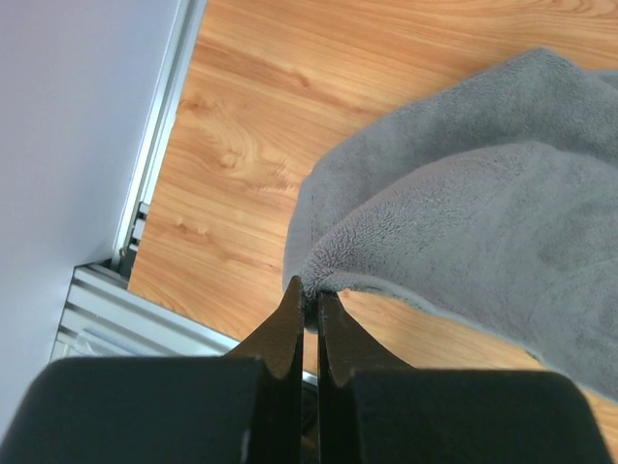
Q1. What is the direct line distance between the point at (211, 288) and the point at (227, 369)? Report lengths in metres. Roughly is fine. Just the number.
A1. 0.37

Q2. Camera distance of the point at (211, 288)? Report lengths in metres. Roughly is fine. Just the number.
A2. 0.38

Q3. Can you estimate how far the point at (178, 88) is from the point at (586, 181)? Report lengths in metres. Roughly is fine. Just the number.
A3. 0.38

Q4. What's the camera depth reading for the point at (586, 181)? Report lengths in metres. Roughly is fine. Just the number.
A4. 0.29

